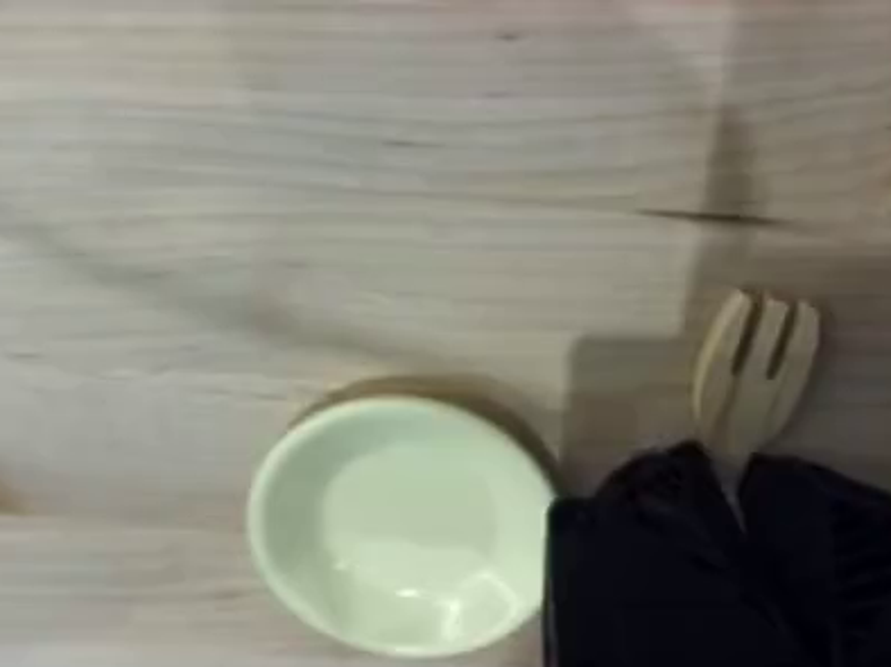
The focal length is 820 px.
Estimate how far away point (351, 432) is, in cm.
19.7
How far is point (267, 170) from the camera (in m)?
0.178
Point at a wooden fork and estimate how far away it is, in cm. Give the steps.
Position in the image: (751, 378)
Endpoints: (698, 355), (800, 400)
Span in pixels = √((800 − 698)² + (400 − 355)²) = 111 px
Actual span ≈ 2.7 cm
Depth = focal length × actual span ÷ span in pixels = 820 × 2.7 ÷ 111 = 19.9 cm
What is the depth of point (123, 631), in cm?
23.9
